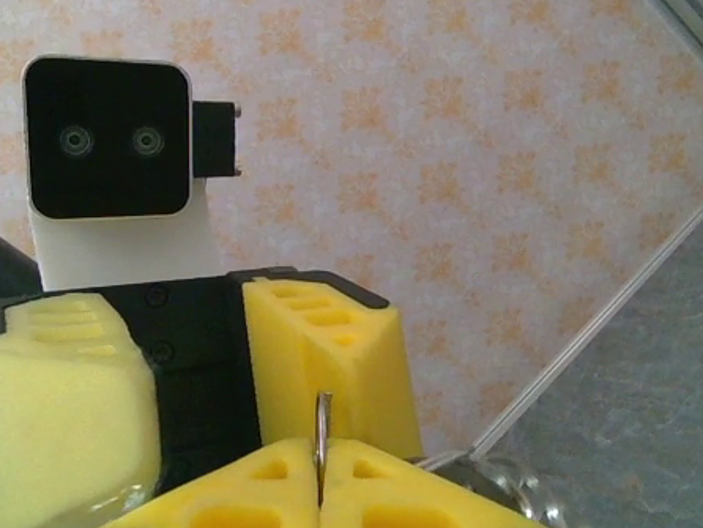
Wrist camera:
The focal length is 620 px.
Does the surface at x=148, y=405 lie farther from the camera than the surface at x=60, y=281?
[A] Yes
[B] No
B
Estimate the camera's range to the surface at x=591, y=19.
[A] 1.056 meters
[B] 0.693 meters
B
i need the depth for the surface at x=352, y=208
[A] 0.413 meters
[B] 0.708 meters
B
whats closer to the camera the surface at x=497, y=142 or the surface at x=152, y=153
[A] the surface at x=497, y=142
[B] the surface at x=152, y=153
B
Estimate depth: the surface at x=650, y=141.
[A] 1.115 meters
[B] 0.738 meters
B
